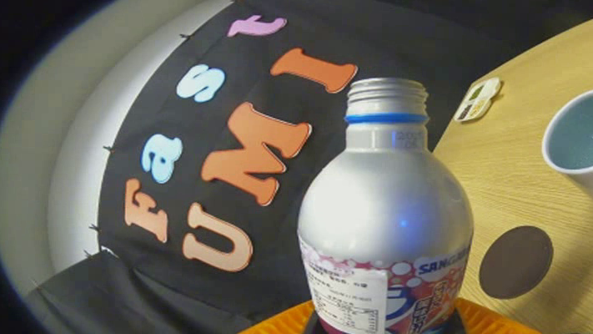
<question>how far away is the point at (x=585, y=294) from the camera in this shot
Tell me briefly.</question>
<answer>Along the camera's viewing axis, the point at (x=585, y=294) is 0.070 m out.</answer>
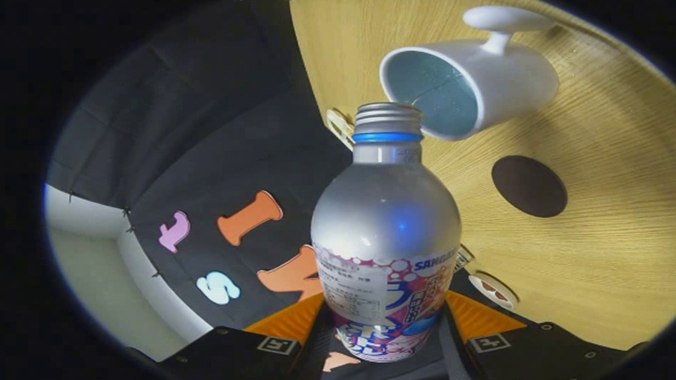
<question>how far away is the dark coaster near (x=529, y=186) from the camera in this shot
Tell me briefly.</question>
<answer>Along the camera's viewing axis, the dark coaster near (x=529, y=186) is 0.148 m out.</answer>
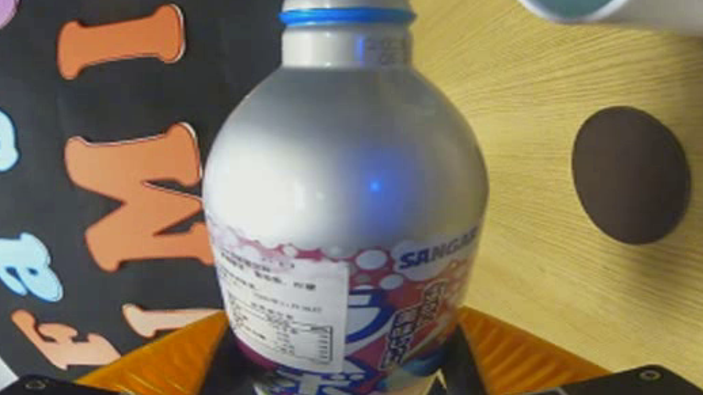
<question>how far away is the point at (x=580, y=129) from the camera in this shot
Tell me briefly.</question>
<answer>Along the camera's viewing axis, the point at (x=580, y=129) is 0.205 m out.</answer>
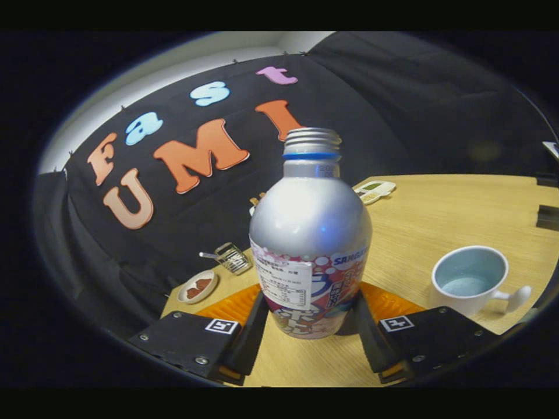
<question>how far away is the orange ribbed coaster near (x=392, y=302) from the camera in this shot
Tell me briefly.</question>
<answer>Along the camera's viewing axis, the orange ribbed coaster near (x=392, y=302) is 0.083 m out.</answer>
